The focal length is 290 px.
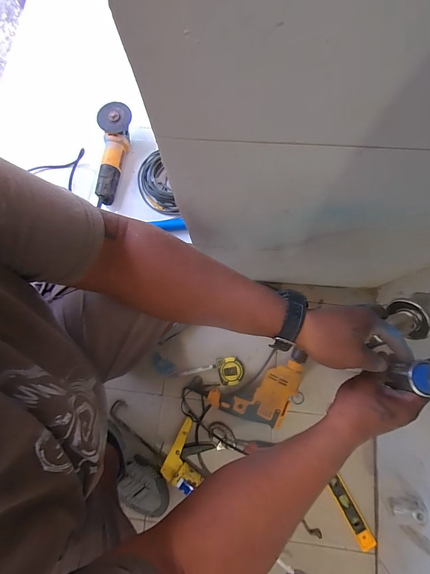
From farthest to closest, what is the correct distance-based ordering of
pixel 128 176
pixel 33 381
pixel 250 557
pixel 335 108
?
pixel 128 176 → pixel 250 557 → pixel 33 381 → pixel 335 108

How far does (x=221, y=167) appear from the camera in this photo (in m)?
0.303

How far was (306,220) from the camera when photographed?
0.421m

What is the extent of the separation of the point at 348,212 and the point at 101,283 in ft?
1.094

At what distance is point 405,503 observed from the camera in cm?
55.1

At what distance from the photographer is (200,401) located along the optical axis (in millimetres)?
772

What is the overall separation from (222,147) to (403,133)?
0.161 metres

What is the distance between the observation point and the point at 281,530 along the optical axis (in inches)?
11.57

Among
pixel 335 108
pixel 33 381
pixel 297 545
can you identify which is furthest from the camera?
pixel 297 545

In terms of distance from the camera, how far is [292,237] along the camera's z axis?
0.485m

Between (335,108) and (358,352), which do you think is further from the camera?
(358,352)

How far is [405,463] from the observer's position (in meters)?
0.583

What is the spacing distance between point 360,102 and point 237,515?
1.294ft

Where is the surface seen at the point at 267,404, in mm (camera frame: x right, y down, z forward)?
(132, 292, 715)

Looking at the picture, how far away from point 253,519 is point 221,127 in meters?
0.380

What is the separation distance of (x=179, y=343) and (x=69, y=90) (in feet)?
4.683

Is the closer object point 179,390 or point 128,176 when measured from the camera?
point 179,390

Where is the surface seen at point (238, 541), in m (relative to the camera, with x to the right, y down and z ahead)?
(0.023, 0.243, 0.278)

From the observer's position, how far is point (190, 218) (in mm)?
422

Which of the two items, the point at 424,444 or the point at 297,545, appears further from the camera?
the point at 297,545

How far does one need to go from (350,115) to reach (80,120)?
5.588ft

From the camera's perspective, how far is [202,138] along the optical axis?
267 millimetres

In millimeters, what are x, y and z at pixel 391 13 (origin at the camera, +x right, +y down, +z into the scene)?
(102, -158, 161)
